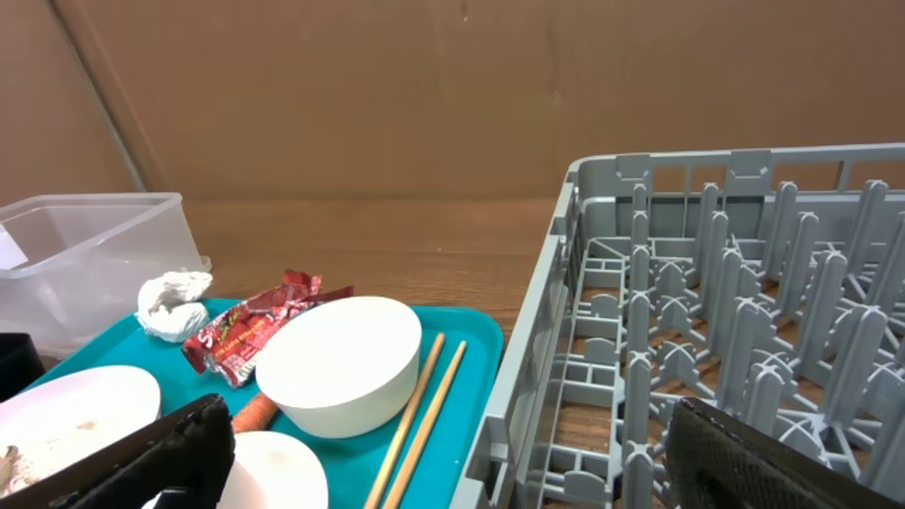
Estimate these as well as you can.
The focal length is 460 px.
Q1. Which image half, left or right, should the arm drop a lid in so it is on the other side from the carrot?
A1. right

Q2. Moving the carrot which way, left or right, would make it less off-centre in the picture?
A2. right

